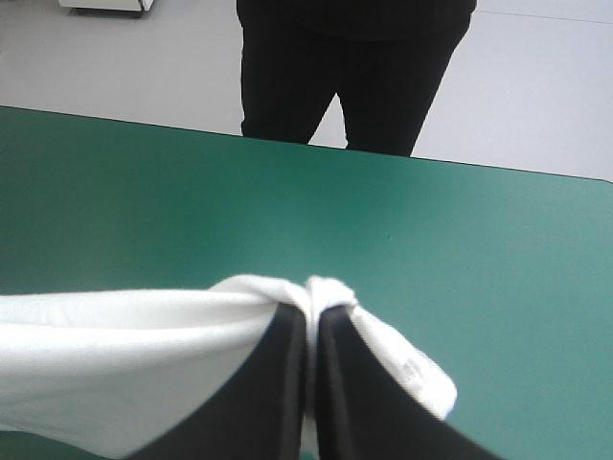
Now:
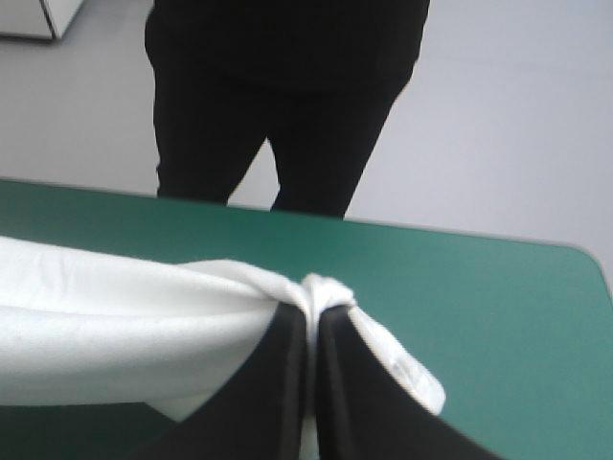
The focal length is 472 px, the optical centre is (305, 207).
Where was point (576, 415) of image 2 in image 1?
[592, 305]
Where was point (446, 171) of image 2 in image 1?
[512, 132]
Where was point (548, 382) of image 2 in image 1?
[570, 280]
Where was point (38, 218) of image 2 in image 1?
[162, 150]
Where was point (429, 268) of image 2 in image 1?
[473, 192]
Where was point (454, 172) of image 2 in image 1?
[520, 133]
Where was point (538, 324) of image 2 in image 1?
[567, 236]
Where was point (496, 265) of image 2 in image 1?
[533, 190]
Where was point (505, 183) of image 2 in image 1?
[573, 143]
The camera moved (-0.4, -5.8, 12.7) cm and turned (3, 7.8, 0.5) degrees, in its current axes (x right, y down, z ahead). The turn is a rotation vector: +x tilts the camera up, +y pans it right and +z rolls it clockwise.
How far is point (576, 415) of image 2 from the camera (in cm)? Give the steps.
In image 1: (592, 305)
Lens distortion: small
With the camera's turn undone = (592, 305) rotated by (-3, -7.8, -0.5) degrees = (514, 321)
Parallax in y = 321 - 415 = -94 px
Pixels from centre = 321 - 207 = 114 px
Depth = (focal length * move down - pixels from centre * move ahead) / parallax = (472 * (-5.8) - 114 * 12.7) / (-94) = (-2737.6 - 1447.8) / (-94) = -4185.4 / (-94) = 44.5 cm
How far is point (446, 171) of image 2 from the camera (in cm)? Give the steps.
In image 1: (512, 132)
Lens distortion: small
With the camera's turn undone = (512, 132) rotated by (-3, -7.8, -0.5) degrees = (438, 159)
Parallax in y = 159 - 171 = -12 px
Pixels from centre = 159 - 207 = -48 px
Depth = (focal length * move down - pixels from centre * move ahead) / parallax = (472 * (-5.8) - (-48) * 12.7) / (-12) = (-2737.6 - (-609.6)) / (-12) = -2128 / (-12) = 177.3 cm
